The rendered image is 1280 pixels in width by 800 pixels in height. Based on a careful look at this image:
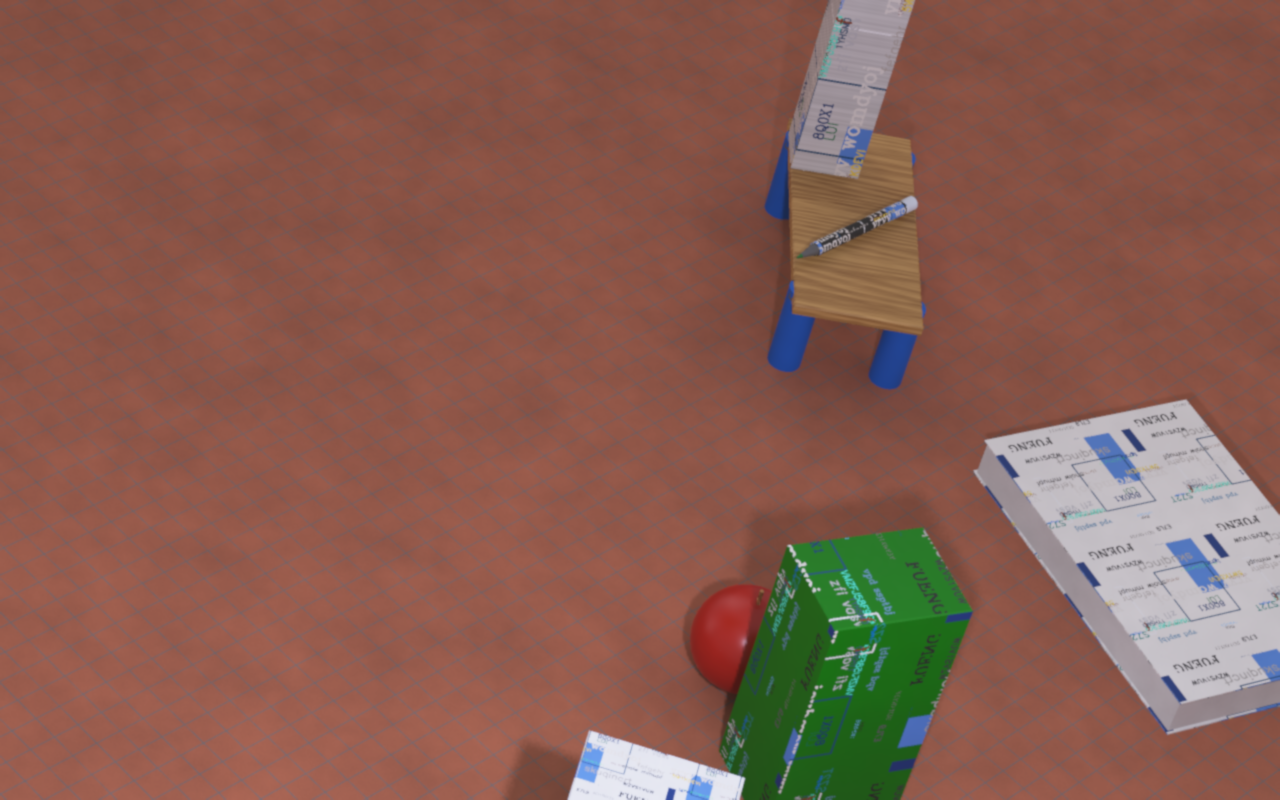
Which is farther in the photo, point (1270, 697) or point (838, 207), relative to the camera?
point (838, 207)

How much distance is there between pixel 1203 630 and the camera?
215.2cm

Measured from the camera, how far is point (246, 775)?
194.7 cm

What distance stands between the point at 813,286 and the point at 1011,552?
208 mm

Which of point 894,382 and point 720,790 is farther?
point 894,382

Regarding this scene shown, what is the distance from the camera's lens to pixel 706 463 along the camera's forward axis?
2.210 metres

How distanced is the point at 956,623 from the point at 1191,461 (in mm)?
396

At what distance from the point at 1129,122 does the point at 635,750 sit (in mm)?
892

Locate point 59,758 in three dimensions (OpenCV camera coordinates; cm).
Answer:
(-30.8, 19.0, 192.8)

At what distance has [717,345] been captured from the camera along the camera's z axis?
2.295 m

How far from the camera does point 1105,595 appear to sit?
2157 mm

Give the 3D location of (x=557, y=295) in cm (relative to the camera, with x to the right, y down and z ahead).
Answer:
(-5.2, -6.6, 229.8)

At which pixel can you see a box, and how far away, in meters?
(846,669), 1.913 meters

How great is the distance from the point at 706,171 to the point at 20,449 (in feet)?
1.809

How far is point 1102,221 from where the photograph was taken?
2.478 metres

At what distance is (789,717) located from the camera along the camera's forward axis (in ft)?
6.383

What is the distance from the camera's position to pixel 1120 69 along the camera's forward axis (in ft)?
8.593
